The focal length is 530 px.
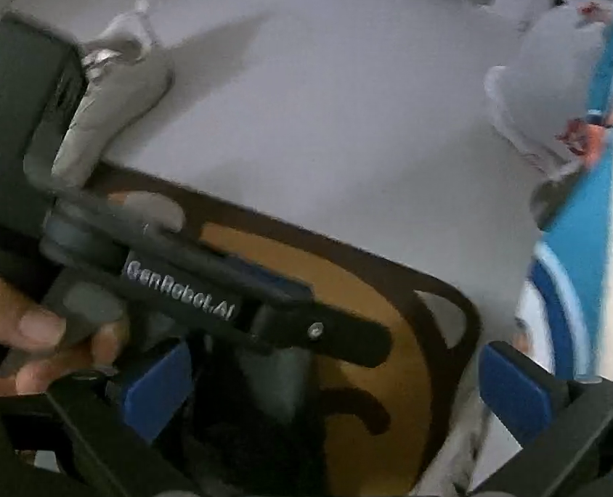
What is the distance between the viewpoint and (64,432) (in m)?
0.077

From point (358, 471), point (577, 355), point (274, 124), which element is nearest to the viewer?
point (577, 355)

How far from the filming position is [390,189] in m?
0.578

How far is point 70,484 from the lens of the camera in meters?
0.060

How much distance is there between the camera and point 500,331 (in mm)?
504

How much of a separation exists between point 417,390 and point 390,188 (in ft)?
0.728

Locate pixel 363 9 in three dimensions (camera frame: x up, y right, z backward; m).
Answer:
(0.354, 0.082, -0.744)

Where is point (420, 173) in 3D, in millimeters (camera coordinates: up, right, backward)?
(84, 127, -593)

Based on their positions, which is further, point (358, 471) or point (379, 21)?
point (379, 21)

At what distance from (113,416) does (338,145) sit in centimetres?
55.3

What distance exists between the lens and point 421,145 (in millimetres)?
613

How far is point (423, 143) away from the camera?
0.615m

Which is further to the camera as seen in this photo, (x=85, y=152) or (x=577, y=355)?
(x=85, y=152)

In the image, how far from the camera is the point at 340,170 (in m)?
0.589

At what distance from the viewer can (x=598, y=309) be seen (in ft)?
0.648

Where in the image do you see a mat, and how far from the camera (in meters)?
(418, 310), 0.511 meters

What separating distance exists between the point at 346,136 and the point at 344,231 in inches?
5.12

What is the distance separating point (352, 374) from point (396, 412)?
5.3 centimetres
